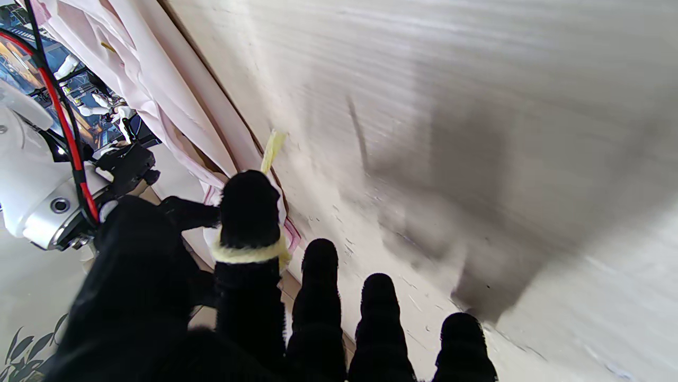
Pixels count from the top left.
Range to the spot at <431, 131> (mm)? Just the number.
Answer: 101
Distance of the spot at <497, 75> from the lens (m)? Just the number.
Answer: 0.073
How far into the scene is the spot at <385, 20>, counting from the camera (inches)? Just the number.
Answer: 3.5
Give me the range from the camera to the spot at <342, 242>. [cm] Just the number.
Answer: 24.9
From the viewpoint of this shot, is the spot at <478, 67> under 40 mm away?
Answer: no
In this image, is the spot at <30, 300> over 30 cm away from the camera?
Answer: yes
